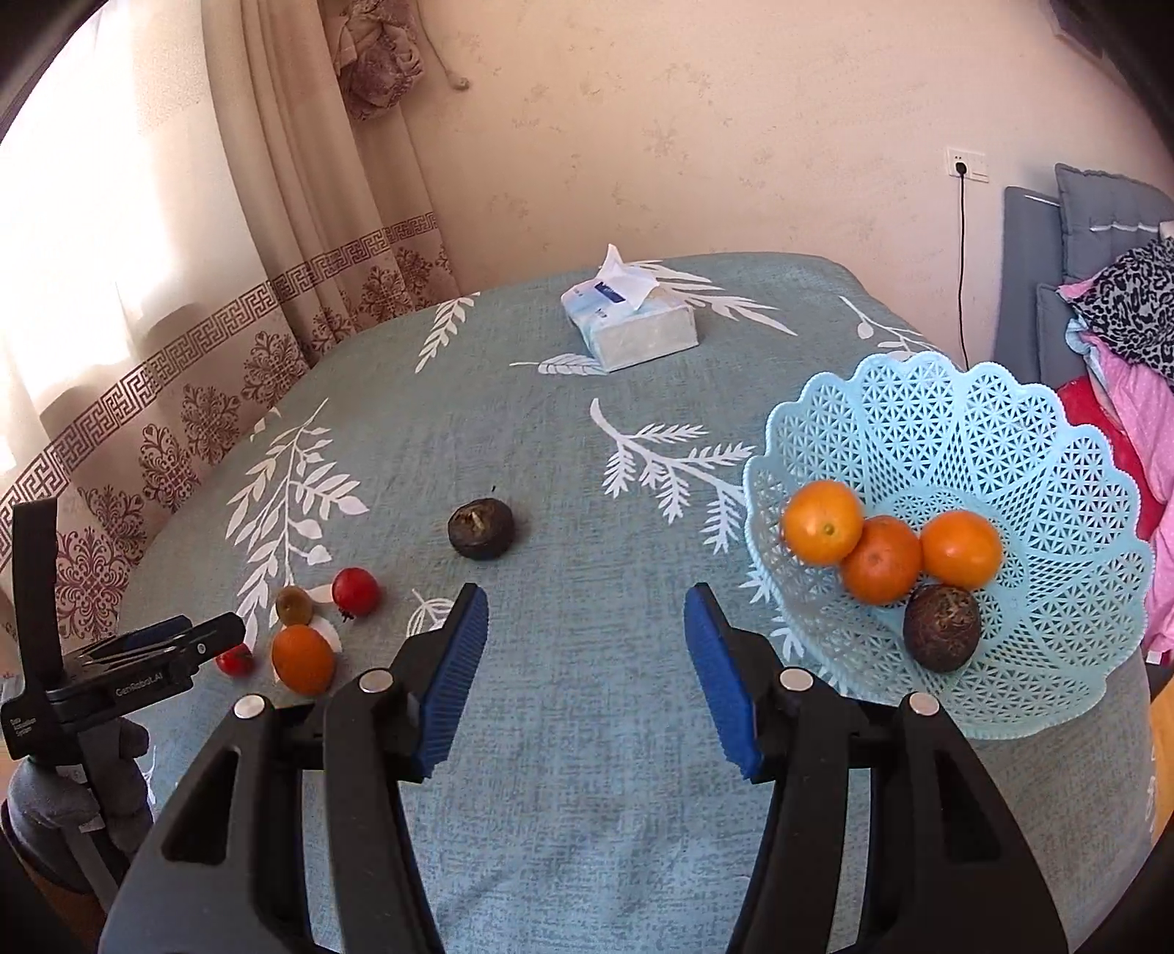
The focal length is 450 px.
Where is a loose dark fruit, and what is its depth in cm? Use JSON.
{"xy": [481, 527], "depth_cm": 24.2}
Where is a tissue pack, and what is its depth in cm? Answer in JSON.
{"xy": [632, 323], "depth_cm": 35.5}
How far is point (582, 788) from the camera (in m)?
0.14
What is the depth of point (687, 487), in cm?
25.6
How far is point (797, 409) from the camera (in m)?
0.21
